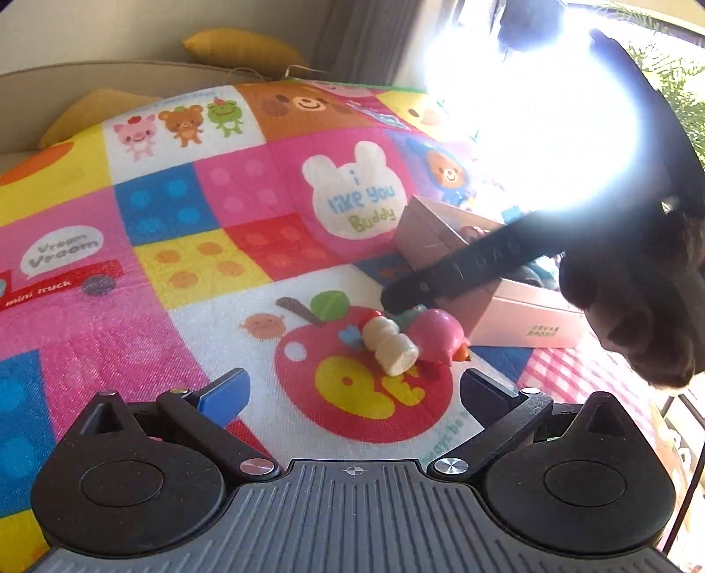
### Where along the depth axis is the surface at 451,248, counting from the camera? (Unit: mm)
308mm.

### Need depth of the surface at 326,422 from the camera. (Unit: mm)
171mm.

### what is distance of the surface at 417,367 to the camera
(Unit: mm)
234mm.

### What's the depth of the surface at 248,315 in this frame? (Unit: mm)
225mm.

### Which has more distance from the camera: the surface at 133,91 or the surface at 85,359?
The surface at 133,91.

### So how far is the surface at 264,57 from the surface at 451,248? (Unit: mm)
880mm.

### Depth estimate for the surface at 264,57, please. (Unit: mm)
777mm.

